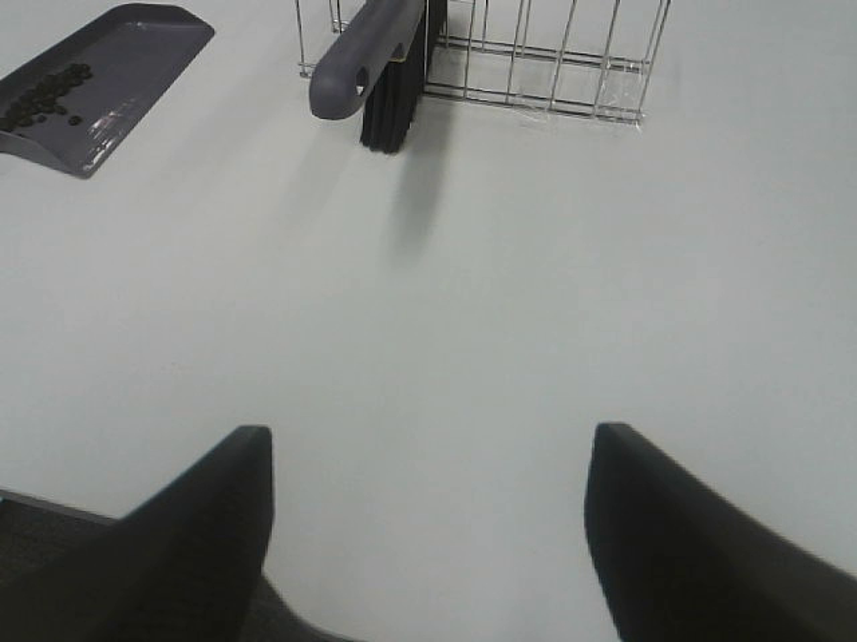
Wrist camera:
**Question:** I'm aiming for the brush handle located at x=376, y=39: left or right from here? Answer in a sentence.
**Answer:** Horizontally, the brush handle located at x=376, y=39 is offset from the gripper to the left.

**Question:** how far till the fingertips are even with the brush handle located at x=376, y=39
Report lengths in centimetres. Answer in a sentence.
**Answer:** Depth-wise, along the approach, the brush handle located at x=376, y=39 lies in front of the fingers by 32.7 cm.

